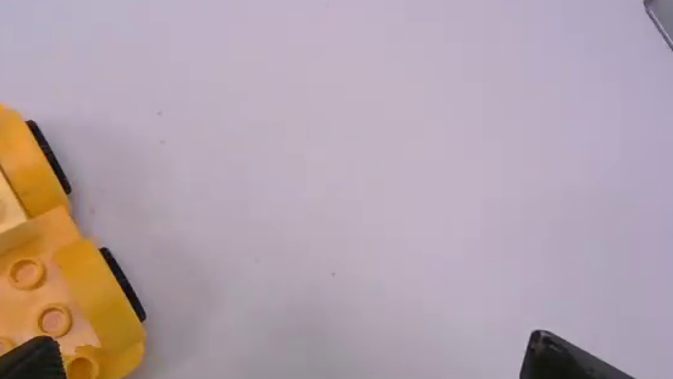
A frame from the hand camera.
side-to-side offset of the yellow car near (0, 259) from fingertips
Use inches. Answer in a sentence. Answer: The lateral offset of the yellow car near (0, 259) from the gripper fingertips is 3.2 inches to the left.
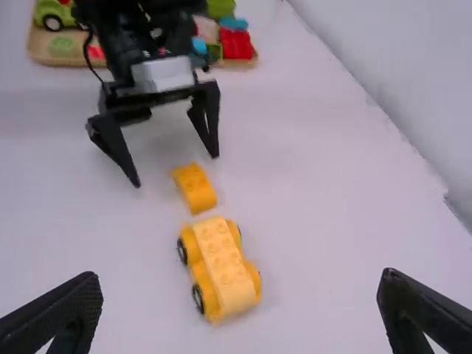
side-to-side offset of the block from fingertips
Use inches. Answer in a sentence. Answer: The lateral offset of the block from the gripper fingertips is 1.9 inches to the left.
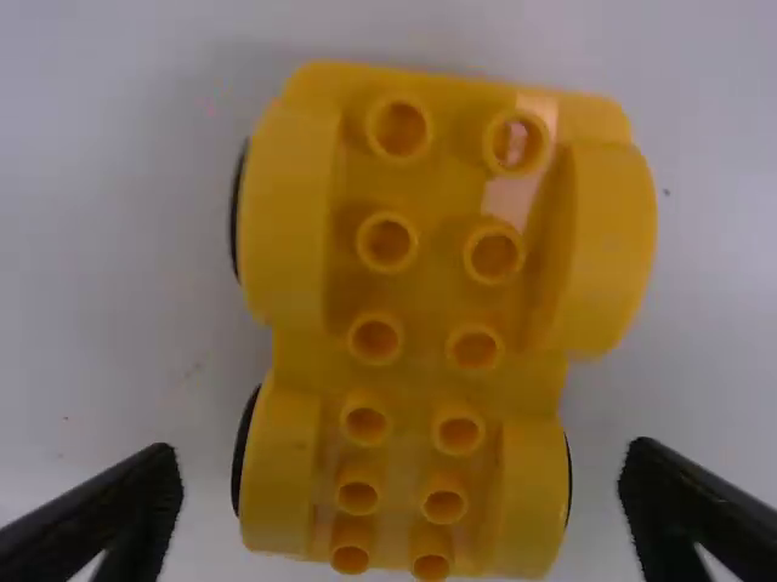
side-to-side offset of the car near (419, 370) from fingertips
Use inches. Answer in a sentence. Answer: The lateral offset of the car near (419, 370) from the gripper fingertips is 0.1 inches to the right.
